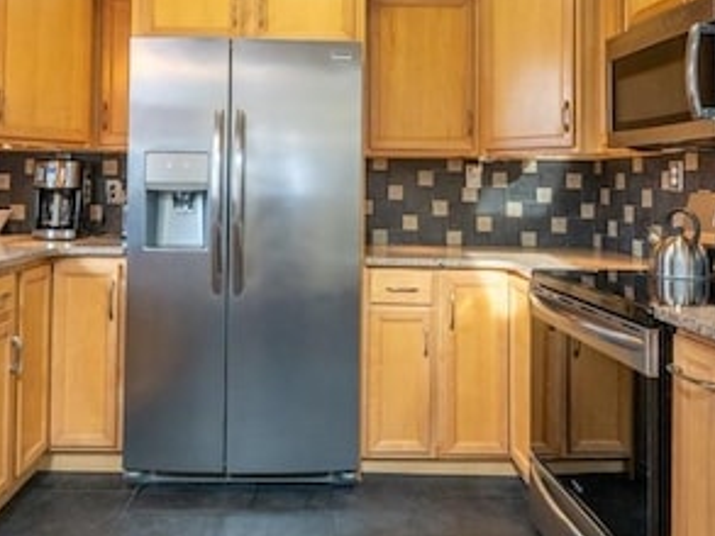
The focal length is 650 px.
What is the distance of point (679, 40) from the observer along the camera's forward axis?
2.02 m

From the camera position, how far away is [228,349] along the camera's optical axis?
2.54m

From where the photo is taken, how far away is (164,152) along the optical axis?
2.45 metres

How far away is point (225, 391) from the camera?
2.56 metres

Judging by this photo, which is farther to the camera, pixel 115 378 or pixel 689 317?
pixel 115 378

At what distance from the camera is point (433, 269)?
9.01ft

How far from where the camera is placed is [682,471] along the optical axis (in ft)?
5.36

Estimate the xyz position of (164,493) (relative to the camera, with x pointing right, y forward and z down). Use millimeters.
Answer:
(-766, 2569, 867)

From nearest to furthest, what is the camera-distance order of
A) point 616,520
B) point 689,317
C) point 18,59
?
point 689,317
point 616,520
point 18,59

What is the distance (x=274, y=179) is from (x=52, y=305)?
1.03 metres

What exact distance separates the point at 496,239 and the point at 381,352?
96 cm

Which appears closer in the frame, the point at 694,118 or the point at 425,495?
the point at 694,118

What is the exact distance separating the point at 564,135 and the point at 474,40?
66 centimetres

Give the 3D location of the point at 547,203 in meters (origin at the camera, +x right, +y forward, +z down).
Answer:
(0.92, 3.32, -0.34)

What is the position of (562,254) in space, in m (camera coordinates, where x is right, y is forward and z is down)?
(0.91, 3.10, -0.08)

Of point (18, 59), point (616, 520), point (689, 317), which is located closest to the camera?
point (689, 317)

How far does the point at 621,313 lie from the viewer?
177cm

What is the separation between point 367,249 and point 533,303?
90cm

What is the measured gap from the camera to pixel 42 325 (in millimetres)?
2466

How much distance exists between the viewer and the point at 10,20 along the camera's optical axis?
7.95 feet

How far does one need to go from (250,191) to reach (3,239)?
119cm

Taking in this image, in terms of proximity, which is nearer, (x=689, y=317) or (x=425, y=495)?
(x=689, y=317)

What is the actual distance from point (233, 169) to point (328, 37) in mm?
685
